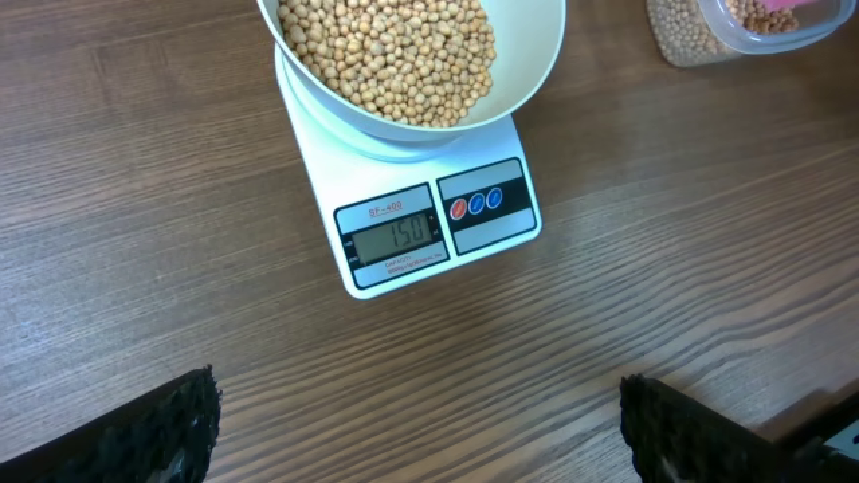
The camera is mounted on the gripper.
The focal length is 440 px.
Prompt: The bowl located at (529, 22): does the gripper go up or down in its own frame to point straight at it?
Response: Up.

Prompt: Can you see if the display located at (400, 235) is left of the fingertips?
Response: Yes.

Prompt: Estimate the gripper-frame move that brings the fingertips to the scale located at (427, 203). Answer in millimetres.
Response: 3 millimetres left, then 35 millimetres down, then 208 millimetres forward.

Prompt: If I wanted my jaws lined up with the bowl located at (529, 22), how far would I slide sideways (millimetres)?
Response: 60 millimetres right.

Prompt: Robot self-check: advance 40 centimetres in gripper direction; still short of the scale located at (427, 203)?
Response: No.

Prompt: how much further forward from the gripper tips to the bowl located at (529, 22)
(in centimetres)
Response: ~22.9 centimetres.

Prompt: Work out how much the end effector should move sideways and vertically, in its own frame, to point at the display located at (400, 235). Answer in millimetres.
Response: 20 millimetres left, then 52 millimetres down.

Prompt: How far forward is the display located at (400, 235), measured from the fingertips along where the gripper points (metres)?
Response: ~0.193 metres.

